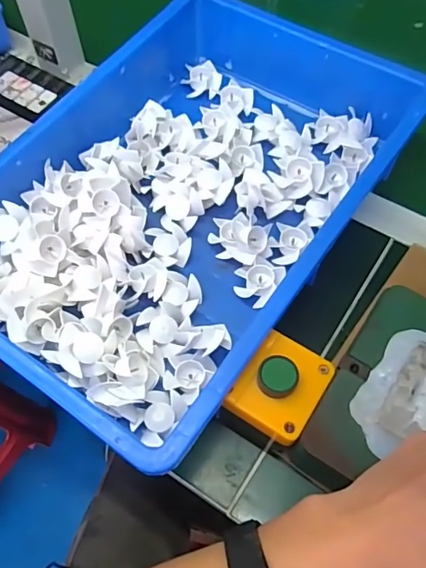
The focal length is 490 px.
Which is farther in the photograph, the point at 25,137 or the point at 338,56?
the point at 338,56

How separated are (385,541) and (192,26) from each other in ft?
1.790

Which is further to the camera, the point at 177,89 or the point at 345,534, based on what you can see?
the point at 177,89

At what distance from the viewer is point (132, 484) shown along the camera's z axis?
0.561 m

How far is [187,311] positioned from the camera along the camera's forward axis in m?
0.433

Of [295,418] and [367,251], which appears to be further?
[367,251]

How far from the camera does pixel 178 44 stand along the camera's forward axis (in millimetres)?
575

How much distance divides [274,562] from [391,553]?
0.065 m

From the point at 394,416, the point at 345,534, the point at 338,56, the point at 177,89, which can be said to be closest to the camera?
the point at 345,534

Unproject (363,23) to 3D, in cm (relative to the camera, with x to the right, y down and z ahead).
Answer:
(27.8, -47.9, 95.0)

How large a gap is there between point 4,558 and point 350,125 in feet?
3.694

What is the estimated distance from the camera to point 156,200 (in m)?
0.488

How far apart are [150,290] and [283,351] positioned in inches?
5.38

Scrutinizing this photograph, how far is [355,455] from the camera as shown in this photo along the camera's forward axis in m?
0.324

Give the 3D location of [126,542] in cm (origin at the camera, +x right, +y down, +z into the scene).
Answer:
(-9.8, 29.6, 53.8)

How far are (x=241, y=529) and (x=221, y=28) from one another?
0.511 metres

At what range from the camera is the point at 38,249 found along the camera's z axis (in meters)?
0.418

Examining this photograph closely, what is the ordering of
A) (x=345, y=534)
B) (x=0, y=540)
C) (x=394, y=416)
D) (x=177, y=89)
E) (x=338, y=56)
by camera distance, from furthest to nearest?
(x=0, y=540), (x=177, y=89), (x=338, y=56), (x=394, y=416), (x=345, y=534)

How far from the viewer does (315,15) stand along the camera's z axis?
0.974 meters

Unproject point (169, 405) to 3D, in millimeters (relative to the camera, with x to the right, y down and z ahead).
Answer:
(-35, 98, 386)

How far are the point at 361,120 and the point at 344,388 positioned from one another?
0.312 m

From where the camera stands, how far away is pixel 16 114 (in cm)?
57.5

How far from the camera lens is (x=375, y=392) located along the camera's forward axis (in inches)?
13.43
